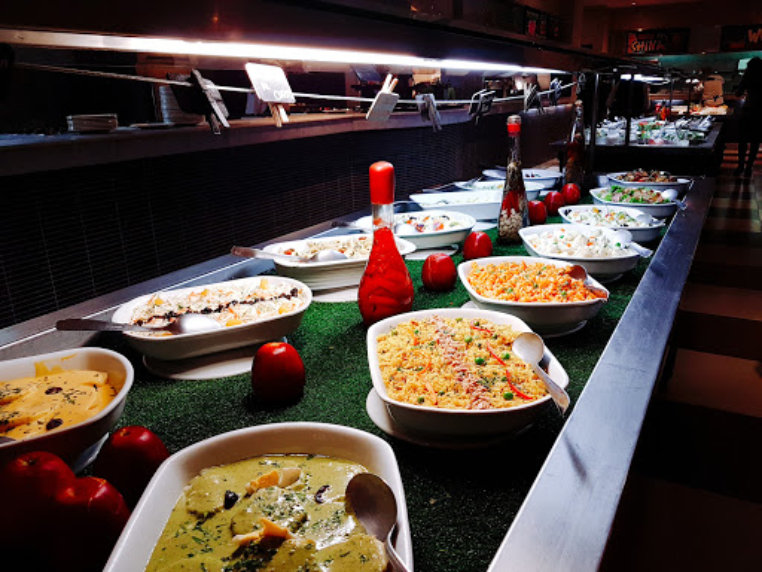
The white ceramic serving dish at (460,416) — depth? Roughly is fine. The camera is 0.89 m from the white ceramic serving dish at (460,416).
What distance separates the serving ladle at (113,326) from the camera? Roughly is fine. The camera is 1.07 m from the serving ladle at (113,326).
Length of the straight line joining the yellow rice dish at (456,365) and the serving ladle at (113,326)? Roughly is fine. Just about 0.50 m.
